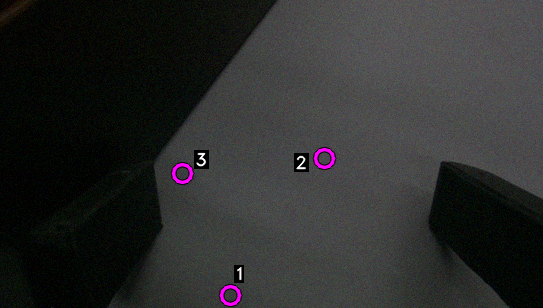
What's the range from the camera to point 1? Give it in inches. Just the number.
2.8
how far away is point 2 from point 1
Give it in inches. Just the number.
1.9
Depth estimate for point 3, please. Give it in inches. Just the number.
3.4
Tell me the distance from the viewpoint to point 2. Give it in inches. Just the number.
3.5
